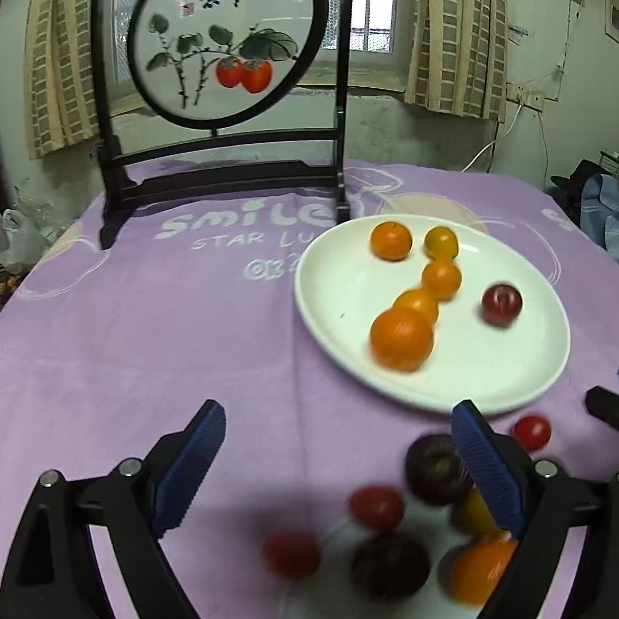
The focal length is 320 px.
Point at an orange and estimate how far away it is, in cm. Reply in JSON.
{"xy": [402, 338], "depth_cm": 21.2}
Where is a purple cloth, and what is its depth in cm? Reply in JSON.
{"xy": [107, 350], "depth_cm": 22.7}
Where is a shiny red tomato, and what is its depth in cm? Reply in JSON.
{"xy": [532, 430], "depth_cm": 17.6}
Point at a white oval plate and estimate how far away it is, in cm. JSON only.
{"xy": [502, 369], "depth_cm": 23.5}
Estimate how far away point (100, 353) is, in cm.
22.3
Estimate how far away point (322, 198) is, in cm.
44.0
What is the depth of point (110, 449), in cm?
16.8
